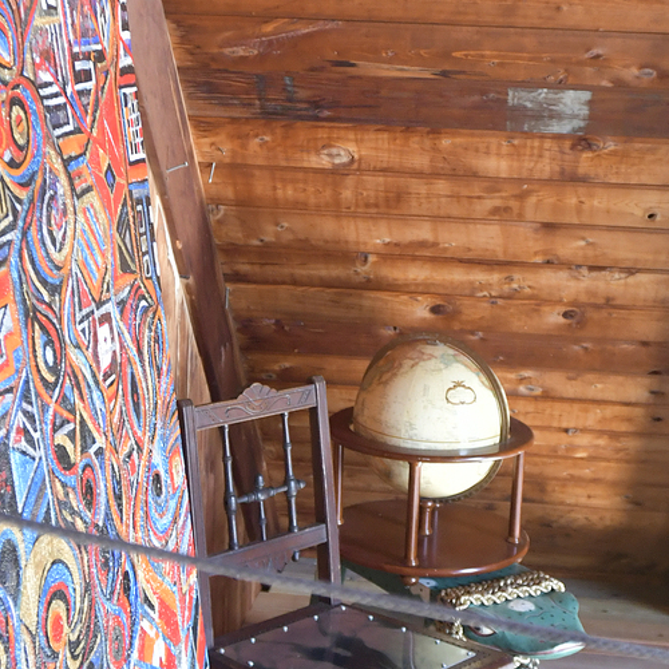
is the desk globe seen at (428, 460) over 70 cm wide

no

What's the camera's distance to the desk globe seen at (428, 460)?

The depth is 304 cm.

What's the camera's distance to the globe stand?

Estimated at 321 cm.

